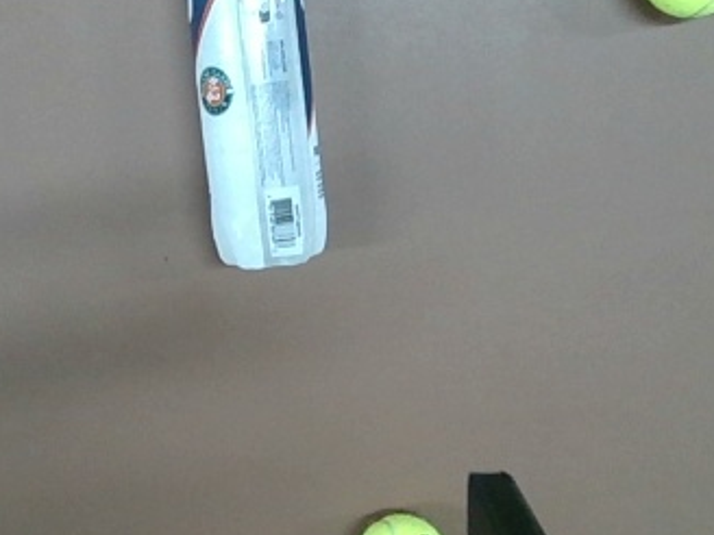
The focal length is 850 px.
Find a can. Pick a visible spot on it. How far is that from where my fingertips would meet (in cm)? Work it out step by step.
Where the fingertips would meet: at (222, 488), depth ≈ 16.4 cm
Can: at (244, 5), depth ≈ 49.8 cm
Forward = object depth - fingertip depth = 49.8 - 16.4 = 33.4 cm
Right of the fingertips ≈ -0.9 cm
Down from the fingertips ≈ -16.4 cm
Straight-line distance = sqrt(forward^2 + right^2 + down^2) = sqrt(33.4^2 + (-0.9)^2 + (-16.4)^2) = 37.2 cm
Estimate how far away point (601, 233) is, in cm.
58.6
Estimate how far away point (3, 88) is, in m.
0.577
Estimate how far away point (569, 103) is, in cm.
57.1
